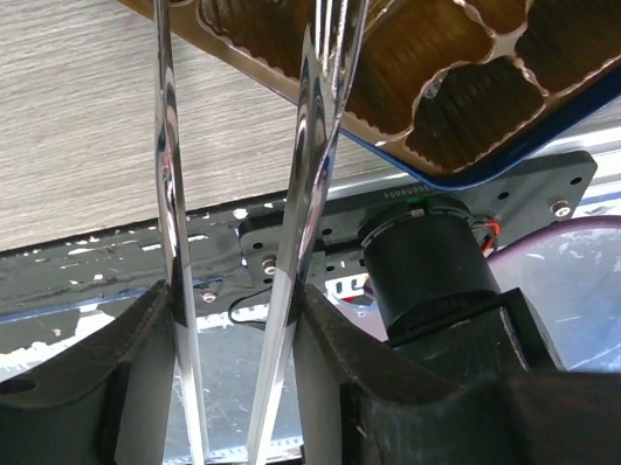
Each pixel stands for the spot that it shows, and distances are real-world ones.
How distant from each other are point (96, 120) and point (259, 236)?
0.113 metres

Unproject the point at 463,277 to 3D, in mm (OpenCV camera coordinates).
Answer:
(74, 22, 261)

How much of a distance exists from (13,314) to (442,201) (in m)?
0.279

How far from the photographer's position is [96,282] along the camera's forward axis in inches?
11.93

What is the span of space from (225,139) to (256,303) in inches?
5.75

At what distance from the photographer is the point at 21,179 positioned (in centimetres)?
22.6

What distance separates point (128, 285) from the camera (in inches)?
12.31

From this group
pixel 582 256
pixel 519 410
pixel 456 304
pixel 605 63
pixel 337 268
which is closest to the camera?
pixel 519 410

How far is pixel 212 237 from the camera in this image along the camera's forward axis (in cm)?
29.0

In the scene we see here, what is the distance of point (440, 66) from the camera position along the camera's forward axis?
0.558ft

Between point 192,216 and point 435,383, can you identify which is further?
point 192,216

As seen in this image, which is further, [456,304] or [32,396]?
[456,304]

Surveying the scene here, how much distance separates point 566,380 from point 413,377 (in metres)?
0.045

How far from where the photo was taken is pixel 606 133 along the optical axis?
0.949ft

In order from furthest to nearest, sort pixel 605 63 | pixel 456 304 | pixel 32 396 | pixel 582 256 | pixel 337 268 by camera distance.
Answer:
1. pixel 582 256
2. pixel 337 268
3. pixel 456 304
4. pixel 605 63
5. pixel 32 396

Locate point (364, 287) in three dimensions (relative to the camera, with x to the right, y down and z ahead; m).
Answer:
(0.036, 0.039, 0.363)

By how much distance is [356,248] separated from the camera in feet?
1.033

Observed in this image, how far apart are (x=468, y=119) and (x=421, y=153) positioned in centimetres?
3.2

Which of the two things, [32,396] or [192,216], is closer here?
[32,396]

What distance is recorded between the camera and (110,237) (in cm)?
27.3

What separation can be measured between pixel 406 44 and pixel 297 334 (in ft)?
0.340

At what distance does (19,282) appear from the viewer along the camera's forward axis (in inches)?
11.34

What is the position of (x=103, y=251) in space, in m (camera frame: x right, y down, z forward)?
(-0.121, 0.011, 0.282)
